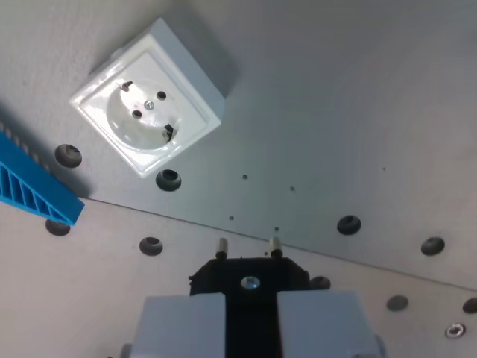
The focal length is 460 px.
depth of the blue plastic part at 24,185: 290 mm
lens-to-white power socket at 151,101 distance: 264 mm
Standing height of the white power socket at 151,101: 51 mm
